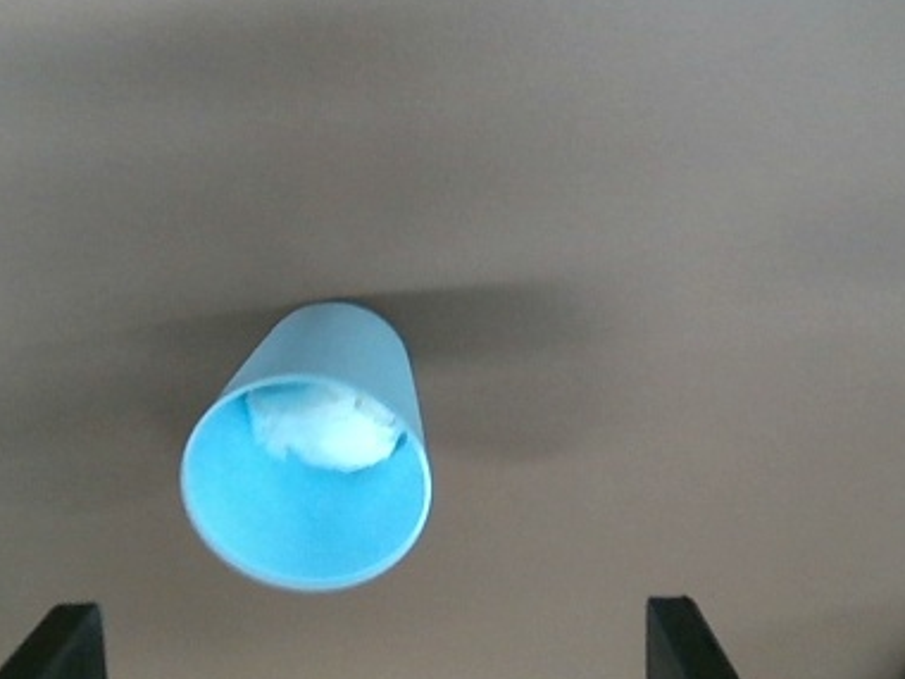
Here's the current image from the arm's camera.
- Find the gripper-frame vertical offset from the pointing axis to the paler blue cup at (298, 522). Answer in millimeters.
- It's 49 mm down in the gripper's frame.
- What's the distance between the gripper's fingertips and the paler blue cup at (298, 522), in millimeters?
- I estimate 176 mm.
